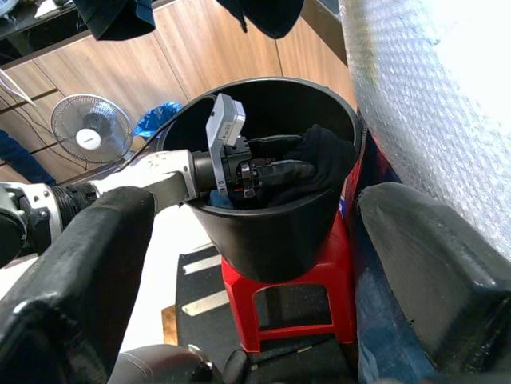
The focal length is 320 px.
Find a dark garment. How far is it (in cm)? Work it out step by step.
Position in the image: (110, 19)
Edge pixels: (84, 20), (153, 20)
Span in the image = 153 - 84 = 69 px
Physical span ≈ 11.0 cm
Depth = focal length × physical span / span in the image = 320 × 11.0 / 69 = 51.0 cm
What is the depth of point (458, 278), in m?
0.060
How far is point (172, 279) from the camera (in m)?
1.035
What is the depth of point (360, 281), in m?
0.533
